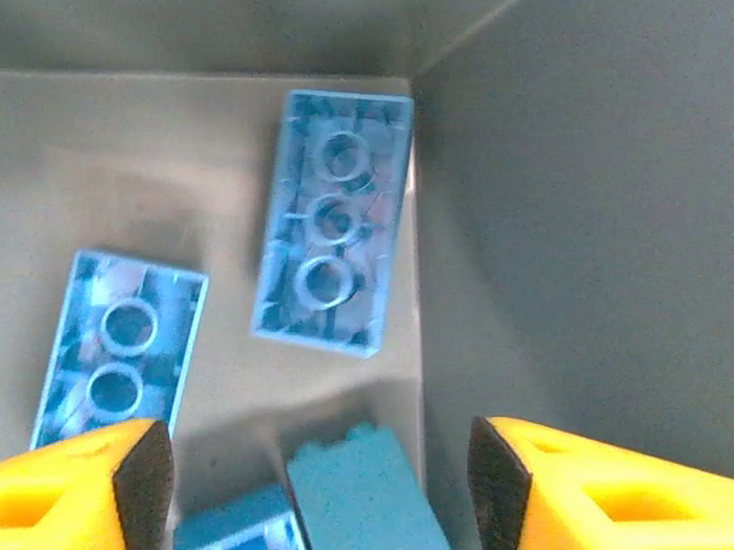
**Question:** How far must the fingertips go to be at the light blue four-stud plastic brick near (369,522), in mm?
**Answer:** I'd put it at 57 millimetres.

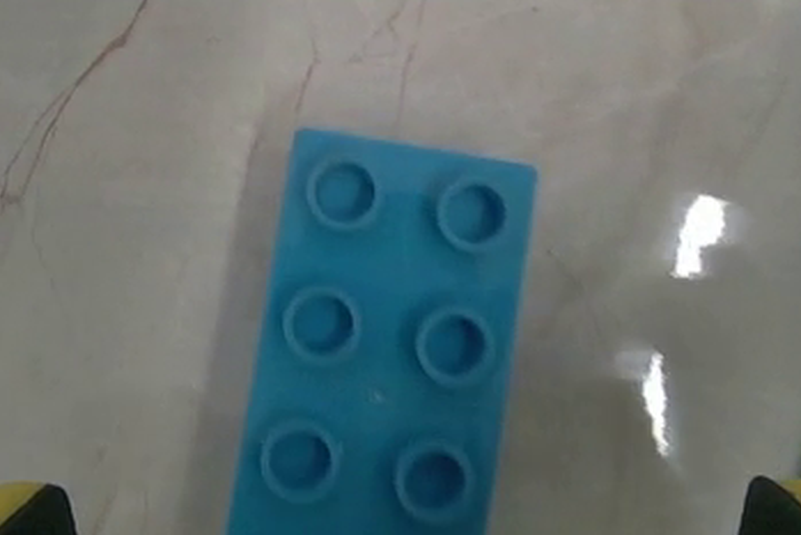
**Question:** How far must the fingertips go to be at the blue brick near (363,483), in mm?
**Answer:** I'd put it at 17 millimetres.

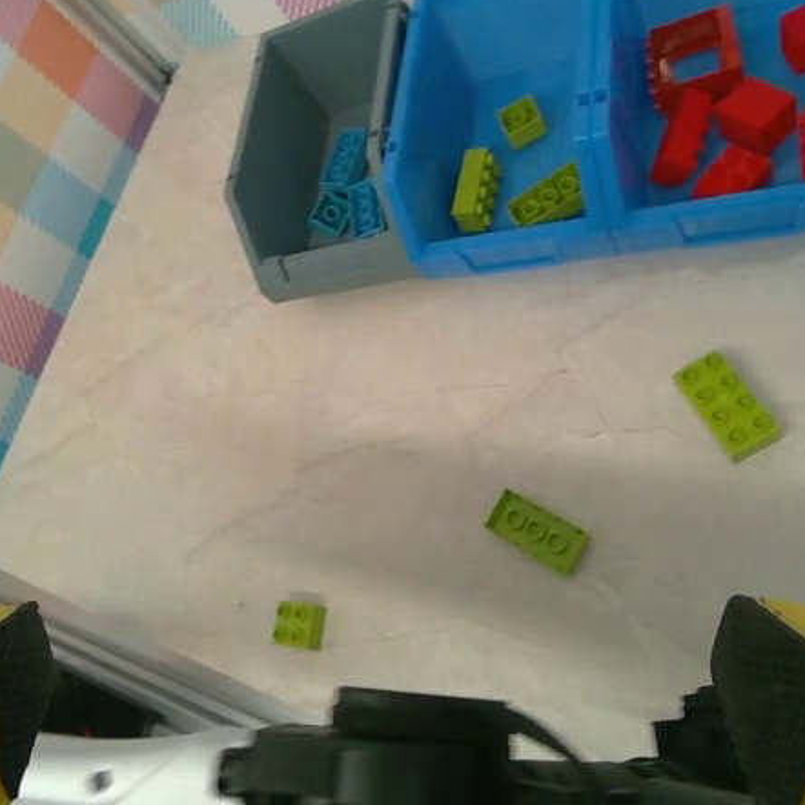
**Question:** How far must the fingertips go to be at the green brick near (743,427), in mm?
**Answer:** I'd put it at 397 millimetres.

